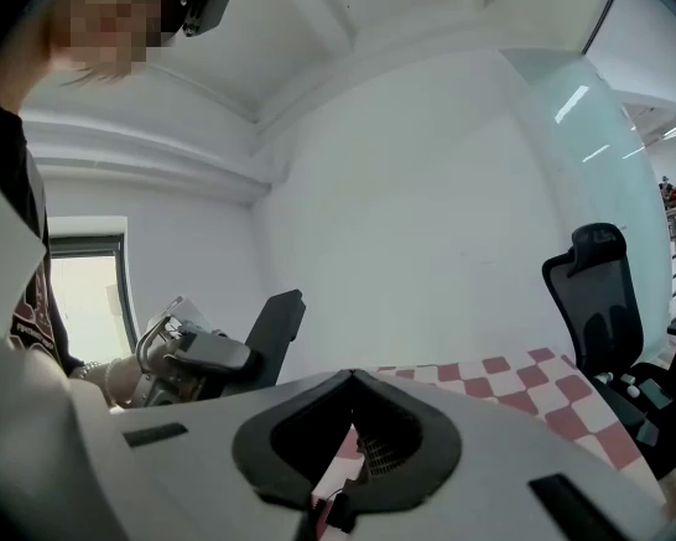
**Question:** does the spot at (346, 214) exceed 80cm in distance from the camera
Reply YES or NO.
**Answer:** YES

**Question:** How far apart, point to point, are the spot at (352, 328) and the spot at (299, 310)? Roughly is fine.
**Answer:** 1.14m

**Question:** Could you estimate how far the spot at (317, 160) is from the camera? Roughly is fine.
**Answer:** 1.28m

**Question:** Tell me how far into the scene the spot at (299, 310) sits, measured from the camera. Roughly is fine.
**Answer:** 0.17m

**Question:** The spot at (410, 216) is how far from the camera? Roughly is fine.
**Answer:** 1.00m

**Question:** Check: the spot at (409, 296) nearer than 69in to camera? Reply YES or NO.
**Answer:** YES

